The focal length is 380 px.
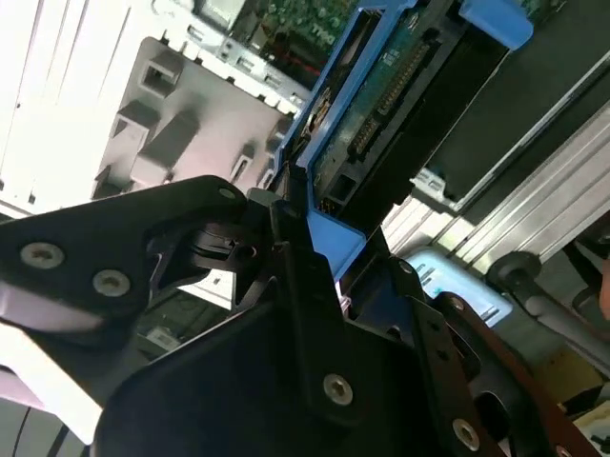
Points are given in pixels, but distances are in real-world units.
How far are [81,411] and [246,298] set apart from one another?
0.05 metres

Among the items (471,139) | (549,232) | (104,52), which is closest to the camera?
(471,139)

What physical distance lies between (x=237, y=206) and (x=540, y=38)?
0.41m

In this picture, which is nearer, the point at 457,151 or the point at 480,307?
the point at 457,151

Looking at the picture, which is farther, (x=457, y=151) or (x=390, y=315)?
(x=457, y=151)

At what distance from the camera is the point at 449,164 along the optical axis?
1.300ft

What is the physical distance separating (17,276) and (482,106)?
440 millimetres

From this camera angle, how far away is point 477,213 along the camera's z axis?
1.089ft

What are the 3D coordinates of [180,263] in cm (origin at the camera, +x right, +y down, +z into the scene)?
(-3.3, 1.0, 10.1)

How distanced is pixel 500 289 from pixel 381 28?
58.0 cm

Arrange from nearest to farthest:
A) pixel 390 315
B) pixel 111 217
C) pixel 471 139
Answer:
1. pixel 111 217
2. pixel 390 315
3. pixel 471 139

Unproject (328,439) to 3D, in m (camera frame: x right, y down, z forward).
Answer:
(0.004, 0.035, 0.061)

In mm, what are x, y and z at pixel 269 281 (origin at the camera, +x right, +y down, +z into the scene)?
(-8, 13, 91)

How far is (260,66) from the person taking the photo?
266 millimetres

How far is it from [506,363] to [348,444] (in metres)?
0.06

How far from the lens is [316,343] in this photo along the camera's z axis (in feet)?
0.23

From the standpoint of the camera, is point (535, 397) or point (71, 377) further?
point (535, 397)

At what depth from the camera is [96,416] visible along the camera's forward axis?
5.8cm

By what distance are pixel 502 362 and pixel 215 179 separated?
0.09 metres

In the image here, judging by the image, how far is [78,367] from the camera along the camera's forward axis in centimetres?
6.1

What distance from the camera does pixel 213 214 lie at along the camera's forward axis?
0.327ft

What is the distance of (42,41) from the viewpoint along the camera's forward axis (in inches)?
16.11

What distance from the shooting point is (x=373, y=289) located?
125mm
